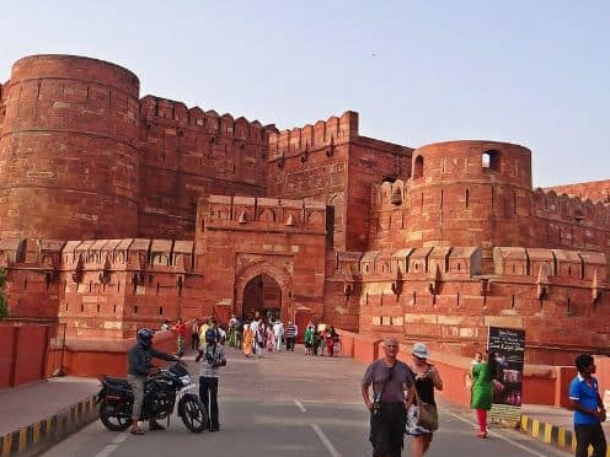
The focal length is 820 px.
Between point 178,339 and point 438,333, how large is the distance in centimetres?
759

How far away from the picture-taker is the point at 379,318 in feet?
81.8

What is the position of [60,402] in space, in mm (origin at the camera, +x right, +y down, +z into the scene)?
(-3046, 2173, 10129)

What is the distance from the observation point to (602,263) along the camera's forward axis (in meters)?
24.0

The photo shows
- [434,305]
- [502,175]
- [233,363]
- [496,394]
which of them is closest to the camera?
[496,394]

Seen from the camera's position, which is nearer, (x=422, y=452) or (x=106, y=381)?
(x=422, y=452)

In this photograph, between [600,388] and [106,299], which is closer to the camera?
[600,388]

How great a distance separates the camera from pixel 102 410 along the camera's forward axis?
916 cm

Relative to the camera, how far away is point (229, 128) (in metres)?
38.4

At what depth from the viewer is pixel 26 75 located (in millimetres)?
30768

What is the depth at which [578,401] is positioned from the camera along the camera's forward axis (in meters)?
6.85

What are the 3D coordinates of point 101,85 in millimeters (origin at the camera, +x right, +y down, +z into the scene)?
(-7819, -5507, 31016)

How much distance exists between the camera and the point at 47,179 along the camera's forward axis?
97.8 ft

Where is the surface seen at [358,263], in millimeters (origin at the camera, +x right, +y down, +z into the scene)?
(1701, 1118, 26455)

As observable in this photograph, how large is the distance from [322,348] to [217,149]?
52.9 feet

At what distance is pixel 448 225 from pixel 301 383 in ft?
48.9

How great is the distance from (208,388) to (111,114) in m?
23.8

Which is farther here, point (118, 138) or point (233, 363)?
point (118, 138)

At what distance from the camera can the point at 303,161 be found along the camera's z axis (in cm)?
3582

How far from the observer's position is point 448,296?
2355 cm

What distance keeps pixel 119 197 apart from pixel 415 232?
11.3 metres

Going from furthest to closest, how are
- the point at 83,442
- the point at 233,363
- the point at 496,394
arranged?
1. the point at 233,363
2. the point at 496,394
3. the point at 83,442

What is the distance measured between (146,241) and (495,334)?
52.4 feet
